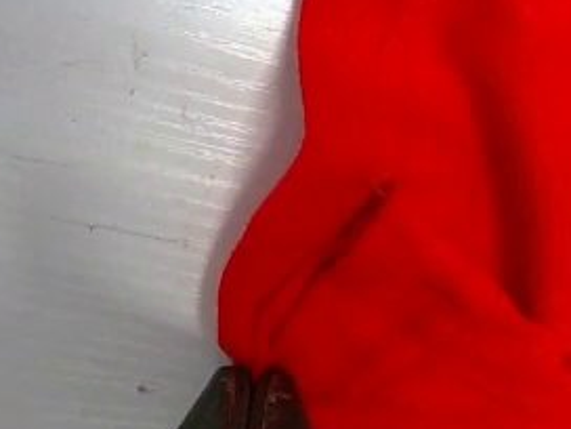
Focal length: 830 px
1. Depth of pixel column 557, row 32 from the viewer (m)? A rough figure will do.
0.13 meters.
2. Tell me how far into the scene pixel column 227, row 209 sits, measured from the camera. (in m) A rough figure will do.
0.14 meters from the camera.
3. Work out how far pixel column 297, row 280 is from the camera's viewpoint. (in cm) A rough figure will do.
It's roughly 14 centimeters from the lens.
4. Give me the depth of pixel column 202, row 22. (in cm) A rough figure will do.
It's 13 centimeters away.
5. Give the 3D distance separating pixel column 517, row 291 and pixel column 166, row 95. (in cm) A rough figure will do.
I'd say 7 centimeters.
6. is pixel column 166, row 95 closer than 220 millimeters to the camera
yep
